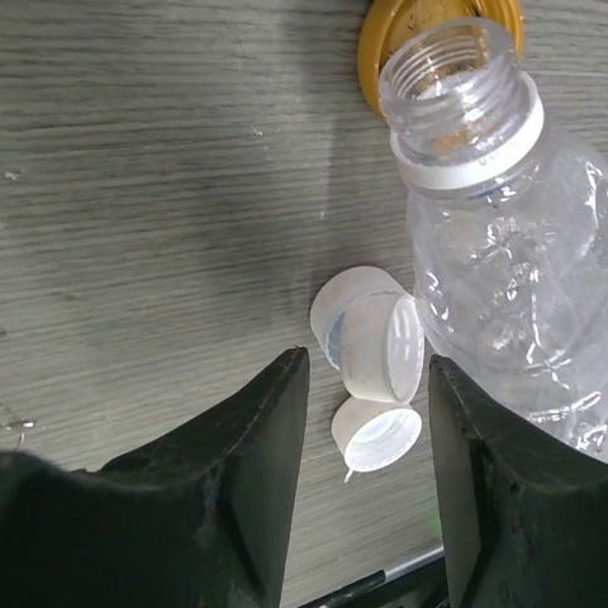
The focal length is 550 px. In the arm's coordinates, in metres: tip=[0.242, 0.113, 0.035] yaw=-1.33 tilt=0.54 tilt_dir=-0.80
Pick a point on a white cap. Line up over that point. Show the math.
White cap: pixel (375, 427)
Going straight down, the gripper lands at: (365, 367)
Gap right in the picture ≈ 0.012 m
Gap up in the picture ≈ -0.045 m
Picture right, in the arm's axes = (cos(yaw), sin(yaw)) = (cos(-1.33), sin(-1.33)) = (0.238, -0.971)
Picture up, in the arm's axes = (-sin(yaw), cos(yaw)) = (0.971, 0.238)
Move = gap right · picture right + gap up · picture up = 0.012 · (0.238, -0.971) + (-0.045) · (0.971, 0.238) = (-0.041, -0.022) m
Goal = tip + move = (0.242, 0.113) + (-0.041, -0.022) = (0.201, 0.091) m
Distance to move = √((-0.041)² + (-0.022)²) = 0.047 m
Lined up already (within 0.02 m)? 0.047 ≥ 0.02, so no
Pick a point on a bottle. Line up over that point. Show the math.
Bottle: pixel (528, 262)
Going straight down, the gripper lands at: (365, 367)
Gap right in the picture ≈ 0.032 m
Gap up in the picture ≈ 0.037 m
Picture right, in the arm's axes = (cos(yaw), sin(yaw)) = (cos(-1.33), sin(-1.33)) = (0.238, -0.971)
Picture up, in the arm's axes = (-sin(yaw), cos(yaw)) = (0.971, 0.238)
Move = gap right · picture right + gap up · picture up = 0.032 · (0.238, -0.971) + 0.037 · (0.971, 0.238) = (0.044, -0.022) m
Goal = tip + move = (0.242, 0.113) + (0.044, -0.022) = (0.286, 0.091) m
Distance to move = √(0.044² + (-0.022)²) = 0.049 m
Lined up already (within 0.02 m)? 0.049 ≥ 0.02, so no
